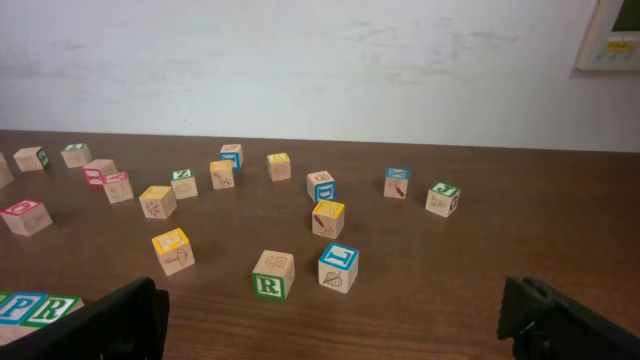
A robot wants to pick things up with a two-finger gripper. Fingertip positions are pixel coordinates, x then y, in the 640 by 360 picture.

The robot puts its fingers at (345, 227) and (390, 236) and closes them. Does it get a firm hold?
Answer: No

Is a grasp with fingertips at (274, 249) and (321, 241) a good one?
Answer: No

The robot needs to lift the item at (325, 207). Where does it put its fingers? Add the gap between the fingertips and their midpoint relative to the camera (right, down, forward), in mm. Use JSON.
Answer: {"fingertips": [[308, 220], [350, 229]], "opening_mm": 54, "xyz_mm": [14, 56, 396]}

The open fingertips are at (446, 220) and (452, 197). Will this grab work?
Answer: Yes

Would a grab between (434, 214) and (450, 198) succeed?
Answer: Yes

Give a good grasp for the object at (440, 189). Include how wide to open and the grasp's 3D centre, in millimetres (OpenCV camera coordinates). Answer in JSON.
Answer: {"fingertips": [[422, 192], [466, 222]], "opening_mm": 79, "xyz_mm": [166, 36, 428]}

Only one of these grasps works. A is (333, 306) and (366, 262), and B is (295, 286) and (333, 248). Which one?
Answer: A

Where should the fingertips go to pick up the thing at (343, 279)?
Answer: [[315, 268], [364, 286]]

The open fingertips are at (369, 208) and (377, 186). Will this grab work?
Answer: No

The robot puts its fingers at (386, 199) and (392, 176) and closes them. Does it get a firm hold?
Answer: Yes

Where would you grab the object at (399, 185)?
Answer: [[377, 185], [414, 190]]

